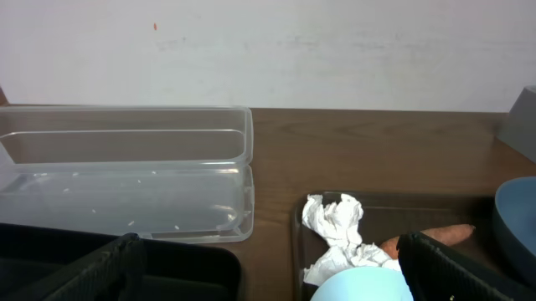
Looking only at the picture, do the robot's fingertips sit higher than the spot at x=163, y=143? no
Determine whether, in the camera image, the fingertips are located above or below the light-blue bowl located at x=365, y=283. above
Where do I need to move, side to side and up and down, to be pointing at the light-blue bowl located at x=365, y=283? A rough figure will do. right by 0.07 metres, down by 0.11 metres
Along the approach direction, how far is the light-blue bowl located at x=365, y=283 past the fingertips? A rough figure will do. about 0.07 metres
